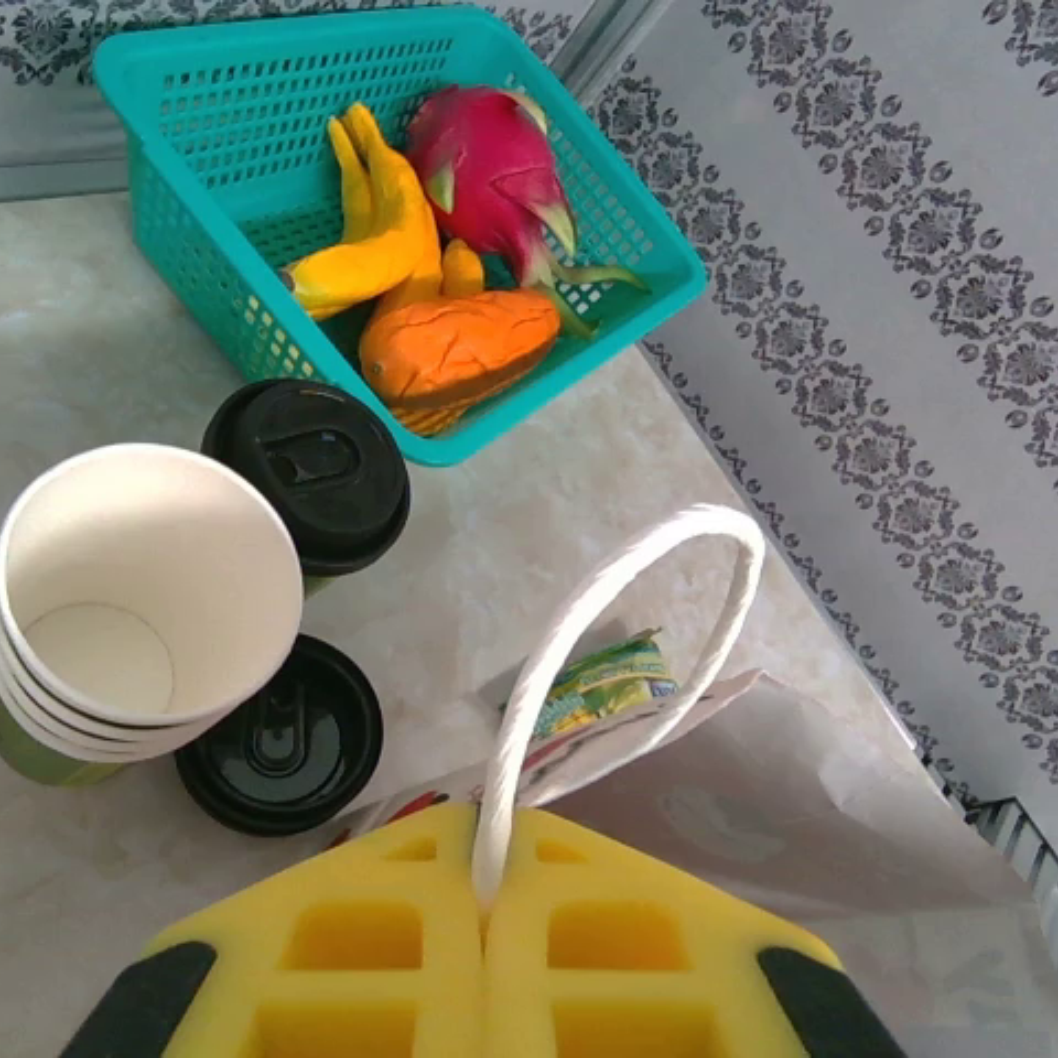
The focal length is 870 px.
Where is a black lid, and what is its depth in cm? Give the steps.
Pixel: (281, 765)
Edges: (219, 818), (366, 679)
Span in the image = sqrt((366 - 219)^2 + (818 - 679)^2) = 202 px
Real span: about 8.8 cm
Distance = focal length * real span / span in the image = 870 * 8.8 / 202 = 37.9 cm
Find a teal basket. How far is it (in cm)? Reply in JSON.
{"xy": [225, 109], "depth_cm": 48.8}
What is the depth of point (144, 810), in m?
0.370
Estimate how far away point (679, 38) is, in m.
0.697
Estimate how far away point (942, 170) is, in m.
0.609
